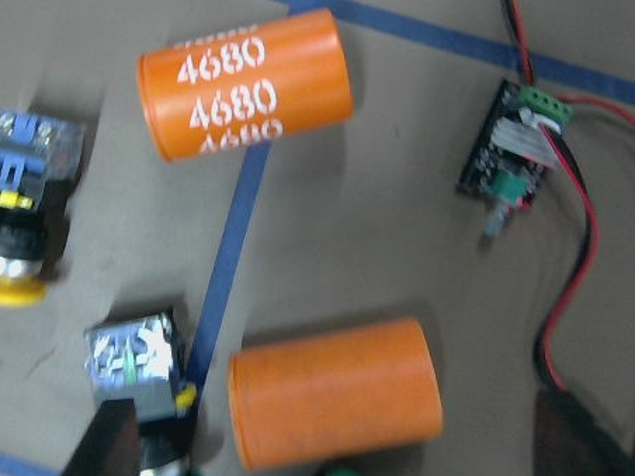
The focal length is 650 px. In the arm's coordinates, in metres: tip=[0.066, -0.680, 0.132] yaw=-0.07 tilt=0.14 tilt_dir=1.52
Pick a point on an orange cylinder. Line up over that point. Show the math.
Orange cylinder: pixel (226, 90)
Going straight down, the gripper lands at: (310, 312)
Error right in the image ~ -0.032 m
Error up in the image ~ 0.094 m
Image right, in the arm's axes = (cos(yaw), sin(yaw)) = (cos(-0.07), sin(-0.07)) = (0.998, -0.070)
Image up, in the arm's axes = (-sin(yaw), cos(yaw)) = (0.070, 0.998)
Move = error right * image right + error up * image up = -0.032 * (0.998, -0.070) + 0.094 * (0.070, 0.998) = (-0.025, 0.096) m
Target = tip + move = (0.066, -0.680) + (-0.025, 0.096) = (0.041, -0.584) m
Length of the move = sqrt((-0.025)**2 + 0.096**2) = 0.099 m
Lined up to begin with (within 0.02 m)? 0.099 >= 0.02, so no
